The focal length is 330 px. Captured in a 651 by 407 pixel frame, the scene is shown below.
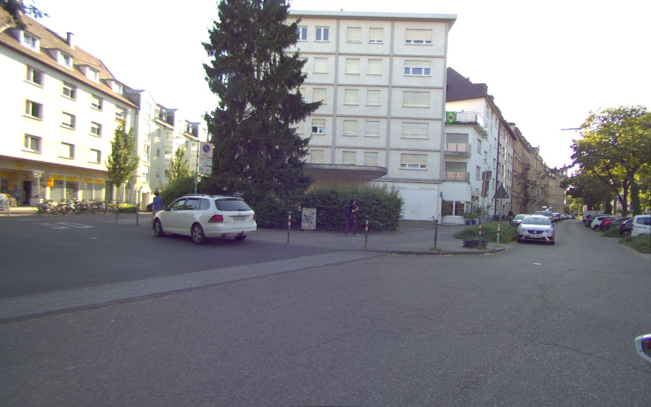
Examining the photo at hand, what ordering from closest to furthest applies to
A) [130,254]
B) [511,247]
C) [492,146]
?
[130,254]
[511,247]
[492,146]

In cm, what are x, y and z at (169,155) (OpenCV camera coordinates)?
(-2095, -633, 4405)

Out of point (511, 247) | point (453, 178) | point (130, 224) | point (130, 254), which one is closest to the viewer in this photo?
point (130, 254)

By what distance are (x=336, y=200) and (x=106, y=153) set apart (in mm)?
27253

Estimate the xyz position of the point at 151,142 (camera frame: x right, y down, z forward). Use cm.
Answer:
(-2461, -850, 4659)

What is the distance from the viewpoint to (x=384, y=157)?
32418 millimetres

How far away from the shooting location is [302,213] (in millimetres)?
16594

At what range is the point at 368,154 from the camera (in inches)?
1284

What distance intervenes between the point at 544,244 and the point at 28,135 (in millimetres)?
38940

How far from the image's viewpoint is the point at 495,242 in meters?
14.6

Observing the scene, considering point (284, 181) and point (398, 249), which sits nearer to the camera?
point (398, 249)

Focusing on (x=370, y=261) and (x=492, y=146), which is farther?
(x=492, y=146)

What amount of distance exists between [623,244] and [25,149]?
1658 inches

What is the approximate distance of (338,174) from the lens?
31.2 metres

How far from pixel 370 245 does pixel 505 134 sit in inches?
2217

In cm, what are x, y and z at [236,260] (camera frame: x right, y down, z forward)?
(-211, 122, 769)

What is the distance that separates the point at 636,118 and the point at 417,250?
35599 millimetres

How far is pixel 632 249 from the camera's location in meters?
14.1

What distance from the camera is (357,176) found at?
2697 centimetres

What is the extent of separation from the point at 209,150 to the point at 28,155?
24.8 meters

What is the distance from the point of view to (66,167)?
32.5 meters

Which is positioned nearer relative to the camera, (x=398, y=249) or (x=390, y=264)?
(x=390, y=264)

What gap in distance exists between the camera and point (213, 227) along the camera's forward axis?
9770 millimetres
